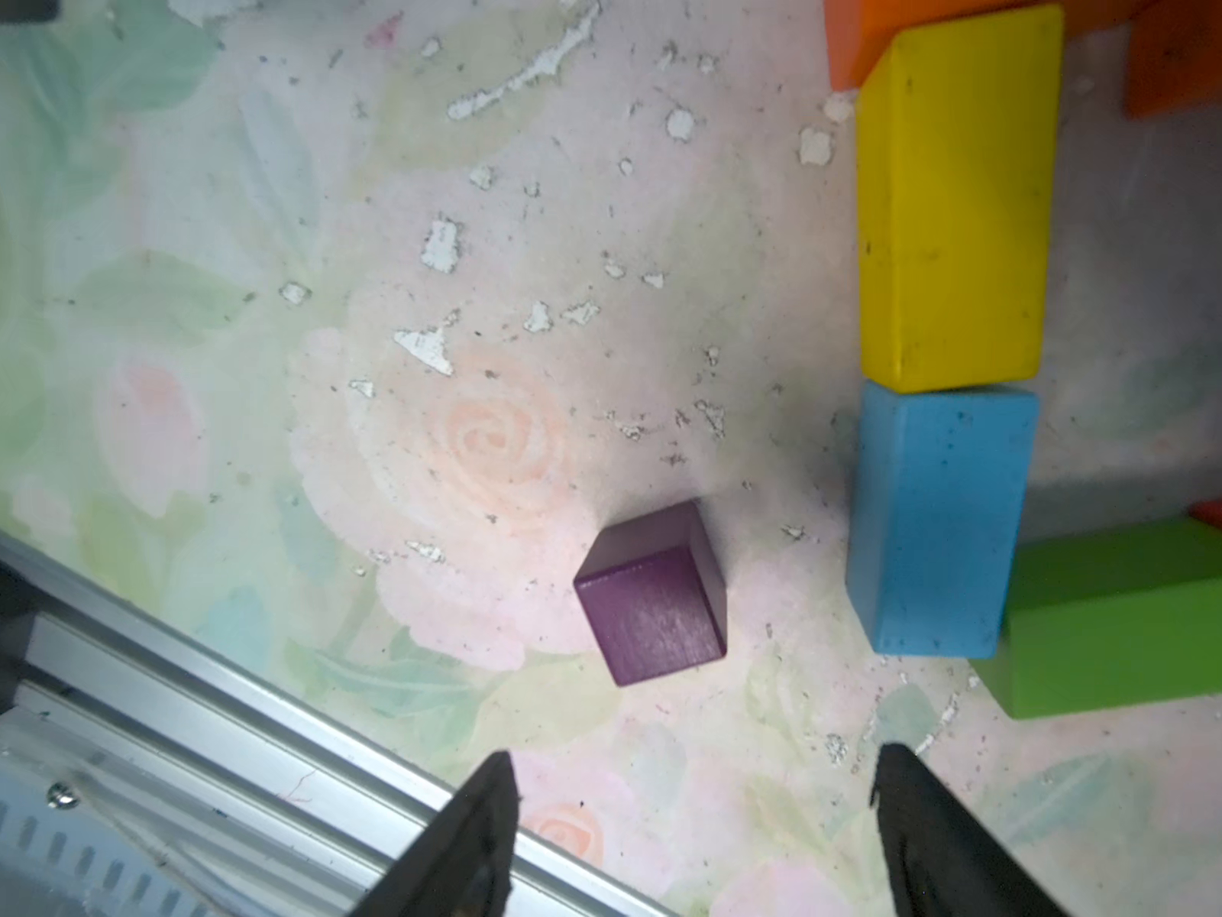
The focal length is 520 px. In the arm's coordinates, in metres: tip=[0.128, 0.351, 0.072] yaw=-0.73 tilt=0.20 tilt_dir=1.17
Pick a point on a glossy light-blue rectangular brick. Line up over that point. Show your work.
Glossy light-blue rectangular brick: pixel (946, 444)
Where the gripper would land: (692, 662)
Error right in the picture ≈ 0.051 m
Error up in the picture ≈ 0.051 m
Picture right, in the arm's axes = (cos(yaw), sin(yaw)) = (cos(-0.73), sin(-0.73)) = (0.745, -0.667)
Picture up, in the arm's axes = (-sin(yaw), cos(yaw)) = (0.667, 0.745)
Move = error right · picture right + error up · picture up = 0.051 · (0.745, -0.667) + 0.051 · (0.667, 0.745) = (0.072, 0.004) m
Goal = tip + move = (0.128, 0.351) + (0.072, 0.004) = (0.200, 0.355) m
Length of the move = √(0.072² + 0.004²) = 0.072 m
Already lined up (within 0.02 m)? 0.072 ≥ 0.02, so no
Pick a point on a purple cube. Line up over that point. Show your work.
Purple cube: pixel (651, 587)
Where the gripper would land: (692, 662)
Error right in the picture ≈ -0.010 m
Error up in the picture ≈ 0.018 m
Picture right, in the arm's axes = (cos(yaw), sin(yaw)) = (cos(-0.73), sin(-0.73)) = (0.745, -0.667)
Picture up, in the arm's axes = (-sin(yaw), cos(yaw)) = (0.667, 0.745)
Move = error right · picture right + error up · picture up = -0.010 · (0.745, -0.667) + 0.018 · (0.667, 0.745) = (0.005, 0.020) m
Goal = tip + move = (0.128, 0.351) + (0.005, 0.020) = (0.133, 0.371) m
Length of the move = √(0.005² + 0.020²) = 0.021 m
Already lined up (within 0.02 m)? 0.021 ≥ 0.02, so no
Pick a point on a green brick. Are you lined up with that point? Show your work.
Green brick: pixel (1149, 613)
Where the gripper would land: (692, 662)
Error right in the picture ≈ 0.102 m
Error up in the picture ≈ 0.015 m
Picture right, in the arm's axes = (cos(yaw), sin(yaw)) = (cos(-0.73), sin(-0.73)) = (0.745, -0.667)
Picture up, in the arm's axes = (-sin(yaw), cos(yaw)) = (0.667, 0.745)
Move = error right · picture right + error up · picture up = 0.102 · (0.745, -0.667) + 0.015 · (0.667, 0.745) = (0.086, -0.057) m
Goal = tip + move = (0.128, 0.351) + (0.086, -0.057) = (0.214, 0.294) m
Length of the move = √(0.086² + (-0.057)²) = 0.103 m
Lined up (within 0.02 m)? 0.103 ≥ 0.02, so no
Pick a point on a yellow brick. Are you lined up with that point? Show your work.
Yellow brick: pixel (956, 103)
Where the gripper would land: (692, 662)
Error right in the picture ≈ 0.044 m
Error up in the picture ≈ 0.108 m
Picture right, in the arm's axes = (cos(yaw), sin(yaw)) = (cos(-0.73), sin(-0.73)) = (0.745, -0.667)
Picture up, in the arm's axes = (-sin(yaw), cos(yaw)) = (0.667, 0.745)
Move = error right · picture right + error up · picture up = 0.044 · (0.745, -0.667) + 0.108 · (0.667, 0.745) = (0.105, 0.051) m
Goal = tip + move = (0.128, 0.351) + (0.105, 0.051) = (0.233, 0.402) m
Length of the move = √(0.105² + 0.051²) = 0.117 m
Lined up (within 0.02 m)? 0.117 ≥ 0.02, so no
